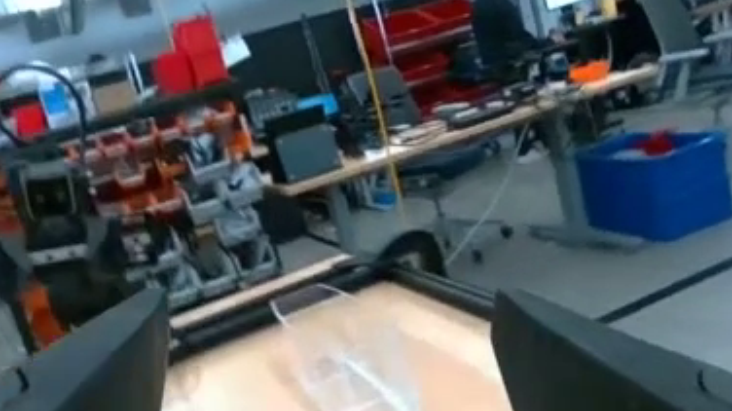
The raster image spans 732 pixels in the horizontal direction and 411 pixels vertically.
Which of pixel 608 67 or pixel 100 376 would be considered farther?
pixel 608 67

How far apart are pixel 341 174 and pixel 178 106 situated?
0.665m

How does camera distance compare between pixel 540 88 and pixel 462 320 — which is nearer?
pixel 462 320

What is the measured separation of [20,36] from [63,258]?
448.0cm

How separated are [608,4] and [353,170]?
3598 mm

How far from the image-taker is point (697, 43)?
3.835 meters

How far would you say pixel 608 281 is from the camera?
2.757m

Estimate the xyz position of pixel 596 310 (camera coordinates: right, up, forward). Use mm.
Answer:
(855, -398, 2532)

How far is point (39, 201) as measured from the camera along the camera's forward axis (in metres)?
0.572

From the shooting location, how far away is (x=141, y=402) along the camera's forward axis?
8.5 centimetres

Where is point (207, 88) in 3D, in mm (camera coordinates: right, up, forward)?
(-591, 433, 2274)

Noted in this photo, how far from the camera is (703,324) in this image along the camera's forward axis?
2269 millimetres

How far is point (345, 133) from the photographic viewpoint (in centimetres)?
272.7

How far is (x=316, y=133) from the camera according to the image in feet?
7.986

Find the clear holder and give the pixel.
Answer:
(363,394)

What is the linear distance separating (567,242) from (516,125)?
836 mm

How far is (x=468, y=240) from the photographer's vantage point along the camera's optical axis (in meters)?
3.523

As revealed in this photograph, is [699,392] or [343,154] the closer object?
[699,392]
